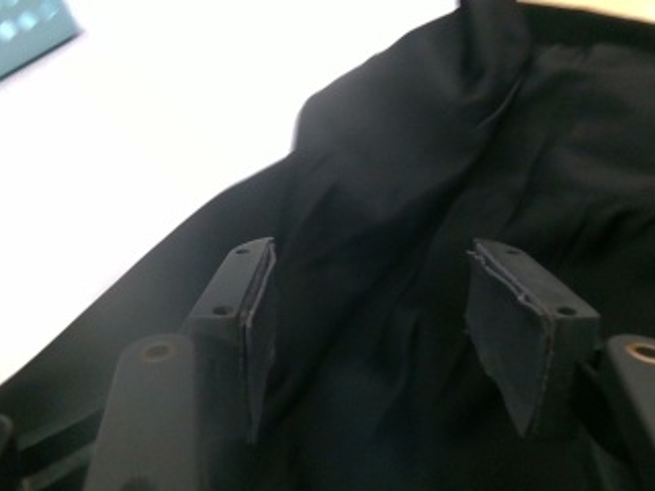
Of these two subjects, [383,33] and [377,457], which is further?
[383,33]

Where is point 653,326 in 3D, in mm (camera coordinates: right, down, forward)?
(92, 23, 123)

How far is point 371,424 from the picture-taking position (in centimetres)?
11.1

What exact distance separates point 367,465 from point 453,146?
0.425ft

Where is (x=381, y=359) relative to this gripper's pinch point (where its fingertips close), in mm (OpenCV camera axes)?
(6, 27, 17)

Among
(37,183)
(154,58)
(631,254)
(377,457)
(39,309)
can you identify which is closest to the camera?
(377,457)

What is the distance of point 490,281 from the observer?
9.0 cm

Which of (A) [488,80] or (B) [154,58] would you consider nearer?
(A) [488,80]

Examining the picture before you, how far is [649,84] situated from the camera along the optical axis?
0.629 ft

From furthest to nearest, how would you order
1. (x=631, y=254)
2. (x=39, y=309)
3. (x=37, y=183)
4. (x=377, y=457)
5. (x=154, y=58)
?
1. (x=154, y=58)
2. (x=37, y=183)
3. (x=39, y=309)
4. (x=631, y=254)
5. (x=377, y=457)

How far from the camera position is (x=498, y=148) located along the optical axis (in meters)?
0.18

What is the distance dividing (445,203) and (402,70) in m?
0.08

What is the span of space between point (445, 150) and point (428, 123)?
0.054 feet

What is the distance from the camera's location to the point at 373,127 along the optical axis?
196 mm

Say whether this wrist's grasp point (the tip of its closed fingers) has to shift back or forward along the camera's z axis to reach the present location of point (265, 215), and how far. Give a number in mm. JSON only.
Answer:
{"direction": "forward", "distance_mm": 69}

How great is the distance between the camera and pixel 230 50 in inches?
10.79

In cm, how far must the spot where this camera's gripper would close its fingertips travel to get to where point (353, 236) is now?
5.3

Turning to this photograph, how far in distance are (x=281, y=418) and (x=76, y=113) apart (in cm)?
22.7

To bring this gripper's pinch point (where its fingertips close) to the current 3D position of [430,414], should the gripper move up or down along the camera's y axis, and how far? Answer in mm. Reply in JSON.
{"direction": "down", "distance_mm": 36}

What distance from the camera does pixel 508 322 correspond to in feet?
0.27

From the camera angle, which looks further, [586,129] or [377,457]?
[586,129]

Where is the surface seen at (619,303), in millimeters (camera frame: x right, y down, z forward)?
(87, 17, 130)

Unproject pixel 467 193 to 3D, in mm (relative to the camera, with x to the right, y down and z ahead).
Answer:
(55, -20, 173)

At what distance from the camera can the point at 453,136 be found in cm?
18.6

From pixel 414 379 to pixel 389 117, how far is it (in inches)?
4.78

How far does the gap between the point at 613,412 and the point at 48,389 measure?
15.8cm

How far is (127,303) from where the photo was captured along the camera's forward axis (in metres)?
0.17
